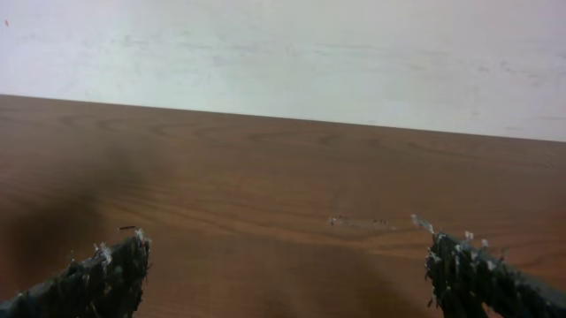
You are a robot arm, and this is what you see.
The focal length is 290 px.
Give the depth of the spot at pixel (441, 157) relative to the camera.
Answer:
49.9 centimetres.
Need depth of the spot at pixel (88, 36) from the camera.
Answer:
60.3 centimetres.
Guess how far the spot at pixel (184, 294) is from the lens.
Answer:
26.3 centimetres.
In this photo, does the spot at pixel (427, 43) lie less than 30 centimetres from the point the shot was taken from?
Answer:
No.
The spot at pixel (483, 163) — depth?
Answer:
48.5 centimetres.
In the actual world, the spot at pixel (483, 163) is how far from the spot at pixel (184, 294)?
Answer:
50.2 centimetres.
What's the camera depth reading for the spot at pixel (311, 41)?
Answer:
54.5 centimetres.
